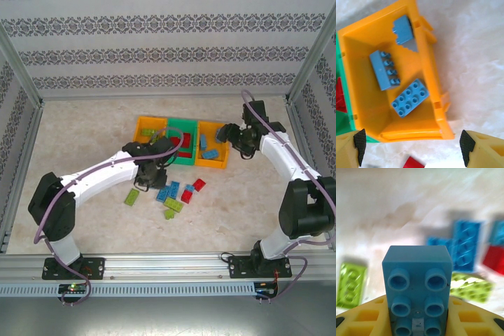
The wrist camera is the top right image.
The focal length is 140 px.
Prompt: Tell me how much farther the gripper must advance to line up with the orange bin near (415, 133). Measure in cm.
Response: 7.6 centimeters.

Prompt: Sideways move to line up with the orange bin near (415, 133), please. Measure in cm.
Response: Right by 0.5 centimeters.

